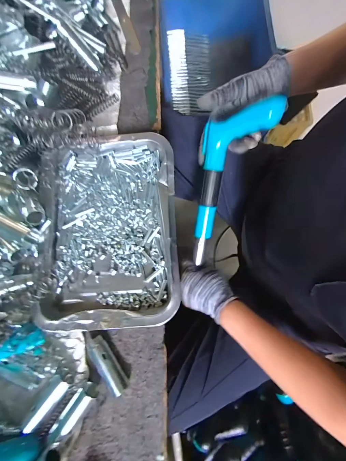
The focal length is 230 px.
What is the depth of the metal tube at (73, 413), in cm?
26.7
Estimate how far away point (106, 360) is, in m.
0.27
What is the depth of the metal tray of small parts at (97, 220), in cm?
30.4
